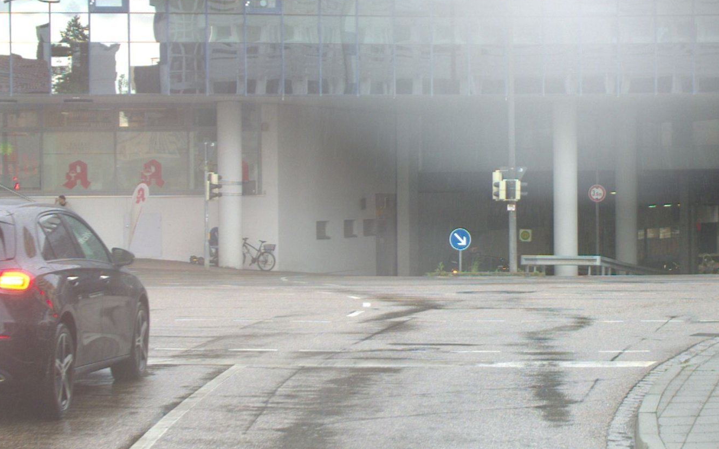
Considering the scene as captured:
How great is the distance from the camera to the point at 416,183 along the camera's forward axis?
73.2 metres

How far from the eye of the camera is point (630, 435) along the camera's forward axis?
12.1m

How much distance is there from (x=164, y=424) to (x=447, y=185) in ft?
215

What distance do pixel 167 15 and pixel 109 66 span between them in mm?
2408

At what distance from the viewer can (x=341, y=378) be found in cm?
1538

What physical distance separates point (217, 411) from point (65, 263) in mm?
1666

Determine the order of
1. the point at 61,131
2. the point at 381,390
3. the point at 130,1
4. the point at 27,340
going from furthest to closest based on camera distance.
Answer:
the point at 61,131
the point at 130,1
the point at 381,390
the point at 27,340

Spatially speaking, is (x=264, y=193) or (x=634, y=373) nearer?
(x=634, y=373)

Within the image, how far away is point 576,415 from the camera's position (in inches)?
502

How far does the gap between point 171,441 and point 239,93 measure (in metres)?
46.9

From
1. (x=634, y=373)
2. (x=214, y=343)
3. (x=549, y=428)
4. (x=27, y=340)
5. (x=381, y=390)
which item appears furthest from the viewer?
(x=214, y=343)

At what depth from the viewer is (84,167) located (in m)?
62.2

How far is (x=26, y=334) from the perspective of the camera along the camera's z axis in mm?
11728

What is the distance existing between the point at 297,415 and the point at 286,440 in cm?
99

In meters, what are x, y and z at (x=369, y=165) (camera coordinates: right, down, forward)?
(0.39, -2.19, 69.53)

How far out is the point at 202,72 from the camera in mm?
57592

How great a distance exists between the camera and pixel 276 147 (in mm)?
63273

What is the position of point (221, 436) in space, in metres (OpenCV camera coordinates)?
(-0.86, 1.32, 11.58)

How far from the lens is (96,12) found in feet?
187

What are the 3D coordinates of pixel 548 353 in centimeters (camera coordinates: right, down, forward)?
(176, 120, 1733)

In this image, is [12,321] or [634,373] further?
[634,373]

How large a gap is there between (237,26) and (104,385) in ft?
144

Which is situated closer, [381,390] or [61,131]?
[381,390]
